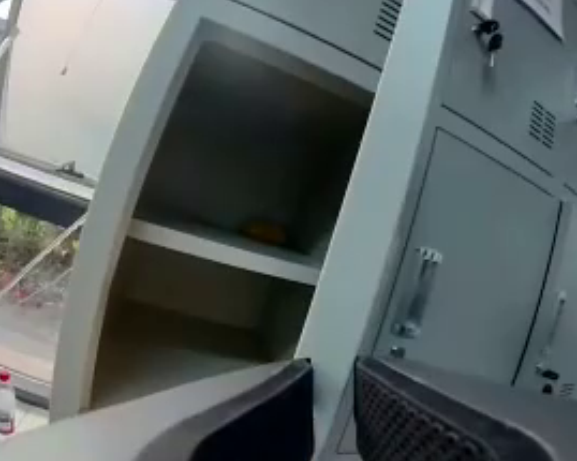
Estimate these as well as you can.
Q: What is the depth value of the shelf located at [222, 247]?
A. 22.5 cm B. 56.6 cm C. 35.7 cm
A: C. 35.7 cm
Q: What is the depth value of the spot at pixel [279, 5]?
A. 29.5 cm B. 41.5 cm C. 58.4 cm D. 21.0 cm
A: A. 29.5 cm
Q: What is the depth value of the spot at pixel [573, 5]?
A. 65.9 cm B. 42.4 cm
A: B. 42.4 cm
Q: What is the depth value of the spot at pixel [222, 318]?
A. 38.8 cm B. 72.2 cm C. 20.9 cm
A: B. 72.2 cm
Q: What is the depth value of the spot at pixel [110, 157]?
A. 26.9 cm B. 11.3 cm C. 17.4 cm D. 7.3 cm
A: A. 26.9 cm
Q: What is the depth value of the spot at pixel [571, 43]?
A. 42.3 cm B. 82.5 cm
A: A. 42.3 cm
